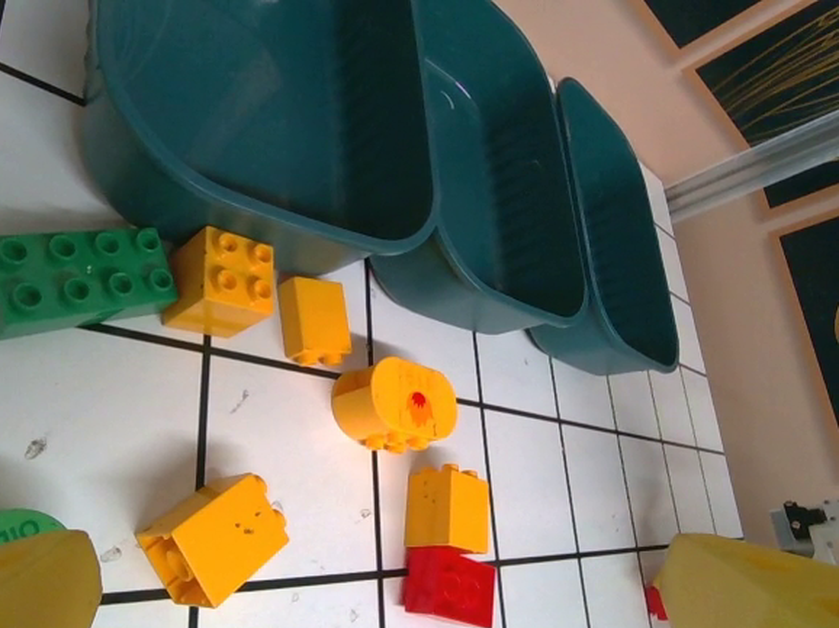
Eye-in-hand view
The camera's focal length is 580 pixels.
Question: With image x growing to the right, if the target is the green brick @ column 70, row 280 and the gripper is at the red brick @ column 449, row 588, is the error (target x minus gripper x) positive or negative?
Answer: negative

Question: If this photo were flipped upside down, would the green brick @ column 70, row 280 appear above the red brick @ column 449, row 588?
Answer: no

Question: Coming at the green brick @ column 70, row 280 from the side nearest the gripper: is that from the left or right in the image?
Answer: right

